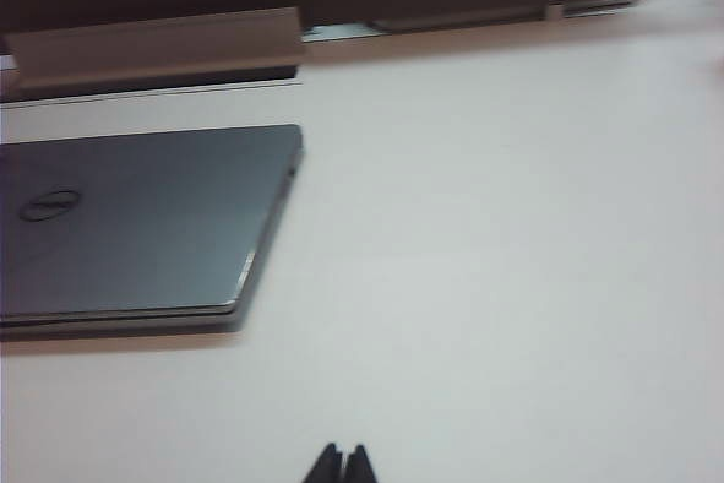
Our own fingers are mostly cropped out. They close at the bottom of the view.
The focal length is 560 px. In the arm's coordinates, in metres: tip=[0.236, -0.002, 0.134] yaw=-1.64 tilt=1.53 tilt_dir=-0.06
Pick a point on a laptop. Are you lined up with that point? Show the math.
Laptop: at (135, 233)
Spot straight below the gripper: below the picture
Error right in the picture ≈ -0.174 m
Error up in the picture ≈ 0.239 m
Picture right, in the arm's axes = (cos(yaw), sin(yaw)) = (cos(-1.64), sin(-1.64)) = (-0.069, -0.998)
Picture up, in the arm's axes = (-sin(yaw), cos(yaw)) = (0.998, -0.069)
Move = error right × picture right + error up × picture up = -0.174 × (-0.069, -0.998) + 0.239 × (0.998, -0.069) = (0.251, 0.157) m
New position = tip + move = (0.236, -0.002) + (0.251, 0.157) = (0.487, 0.155) m
Distance to move = √(0.251² + 0.157²) = 0.296 m
Lined up (within 0.02 m)? 0.296 ≥ 0.02, so no
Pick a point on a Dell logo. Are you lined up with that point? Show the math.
Dell logo: at (53, 204)
Spot straight below the gripper: below the picture
Error right in the picture ≈ -0.251 m
Error up in the picture ≈ 0.281 m
Picture right, in the arm's axes = (cos(yaw), sin(yaw)) = (cos(-1.64), sin(-1.64)) = (-0.069, -0.998)
Picture up, in the arm's axes = (-sin(yaw), cos(yaw)) = (0.998, -0.069)
Move = error right × picture right + error up × picture up = -0.251 × (-0.069, -0.998) + 0.281 × (0.998, -0.069) = (0.298, 0.231) m
New position = tip + move = (0.236, -0.002) + (0.298, 0.231) = (0.534, 0.229) m
Distance to move = √(0.298² + 0.231²) = 0.377 m
Lined up (within 0.02 m)? 0.377 ≥ 0.02, so no
